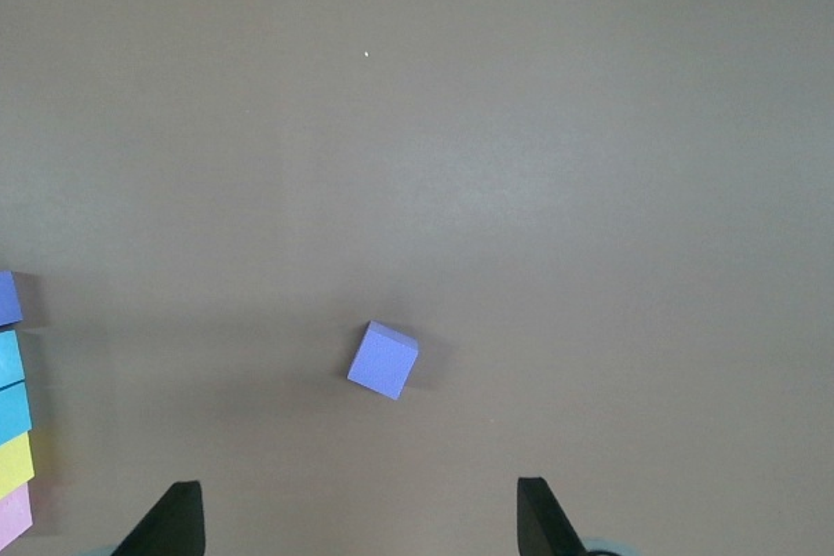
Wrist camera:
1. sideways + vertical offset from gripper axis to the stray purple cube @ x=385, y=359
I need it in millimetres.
right: 3, then down: 58
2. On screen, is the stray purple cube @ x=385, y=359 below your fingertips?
no
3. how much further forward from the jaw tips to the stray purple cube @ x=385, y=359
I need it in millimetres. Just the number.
412
